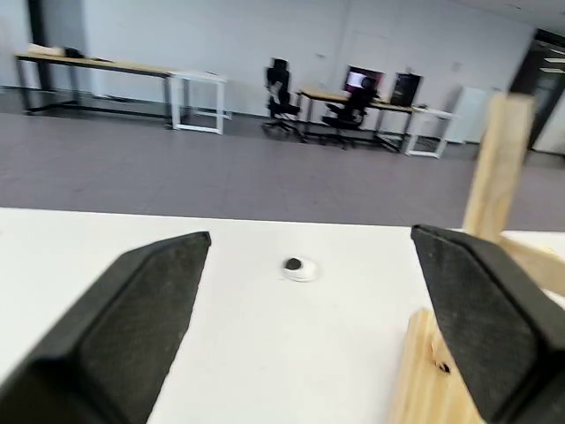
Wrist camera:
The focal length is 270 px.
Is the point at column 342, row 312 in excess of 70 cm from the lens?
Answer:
No.
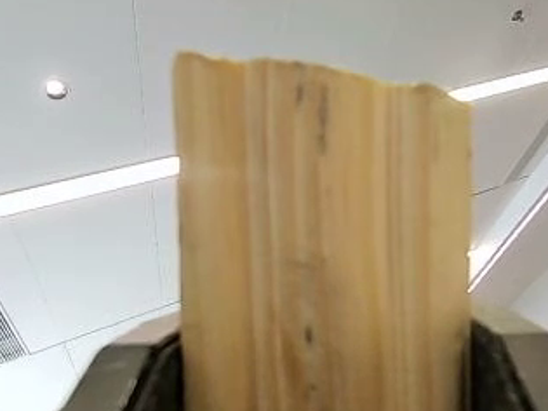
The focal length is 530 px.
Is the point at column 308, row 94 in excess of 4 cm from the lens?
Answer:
Yes.
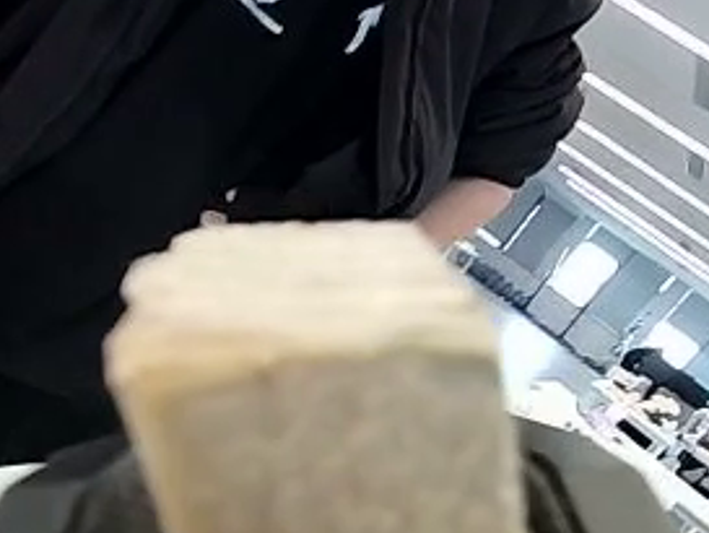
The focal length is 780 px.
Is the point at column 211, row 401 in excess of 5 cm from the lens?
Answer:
Yes.
